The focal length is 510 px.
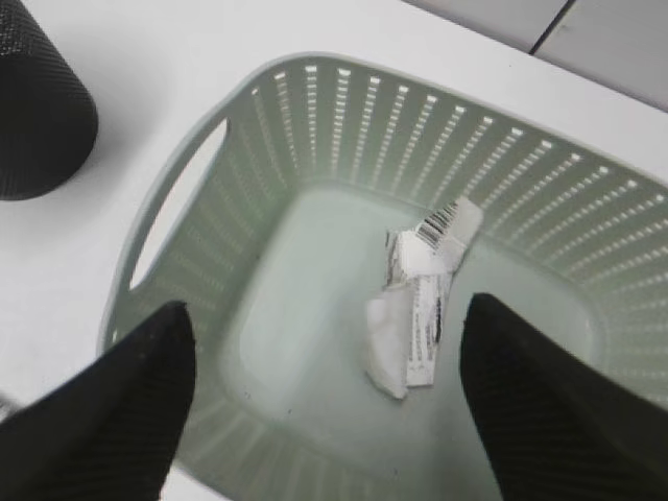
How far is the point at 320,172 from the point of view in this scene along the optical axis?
0.250 metres

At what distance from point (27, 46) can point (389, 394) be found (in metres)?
0.206

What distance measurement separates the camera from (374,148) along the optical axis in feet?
0.749

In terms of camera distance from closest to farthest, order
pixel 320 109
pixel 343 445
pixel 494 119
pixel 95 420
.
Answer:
pixel 95 420 < pixel 494 119 < pixel 320 109 < pixel 343 445

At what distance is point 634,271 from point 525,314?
5.1 centimetres

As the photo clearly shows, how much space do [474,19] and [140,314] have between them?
237mm

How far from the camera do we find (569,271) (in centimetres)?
24.6

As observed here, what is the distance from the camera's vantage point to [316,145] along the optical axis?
0.763 feet

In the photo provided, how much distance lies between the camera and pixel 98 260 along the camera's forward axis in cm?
24.2

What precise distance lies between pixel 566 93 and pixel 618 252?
0.108m

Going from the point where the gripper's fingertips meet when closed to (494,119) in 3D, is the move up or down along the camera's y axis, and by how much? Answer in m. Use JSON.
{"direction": "up", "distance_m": 0.066}

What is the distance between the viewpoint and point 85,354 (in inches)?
9.14

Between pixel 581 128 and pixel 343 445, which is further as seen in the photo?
pixel 581 128

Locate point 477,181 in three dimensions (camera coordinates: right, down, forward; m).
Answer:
(0.062, -0.022, 0.224)

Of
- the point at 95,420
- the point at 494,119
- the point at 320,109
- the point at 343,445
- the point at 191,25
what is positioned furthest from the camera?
the point at 191,25

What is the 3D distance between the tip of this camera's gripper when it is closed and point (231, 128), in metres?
0.091

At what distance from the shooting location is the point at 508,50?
290mm

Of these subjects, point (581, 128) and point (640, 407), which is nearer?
point (640, 407)

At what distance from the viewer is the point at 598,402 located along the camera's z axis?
77mm

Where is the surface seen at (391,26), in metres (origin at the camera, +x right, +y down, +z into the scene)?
(0.031, -0.113, 0.286)

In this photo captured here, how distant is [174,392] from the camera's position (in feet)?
0.349

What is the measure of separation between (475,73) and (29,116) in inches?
8.59

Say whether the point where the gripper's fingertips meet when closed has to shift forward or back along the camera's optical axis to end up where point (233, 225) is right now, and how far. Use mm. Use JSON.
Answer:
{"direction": "forward", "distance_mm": 89}

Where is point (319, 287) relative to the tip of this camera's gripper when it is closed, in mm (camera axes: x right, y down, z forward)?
(-7, 2, 124)

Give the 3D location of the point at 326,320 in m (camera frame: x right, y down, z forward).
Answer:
(-0.005, 0.043, 0.241)

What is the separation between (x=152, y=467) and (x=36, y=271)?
7.04 inches

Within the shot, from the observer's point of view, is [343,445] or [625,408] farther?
[343,445]
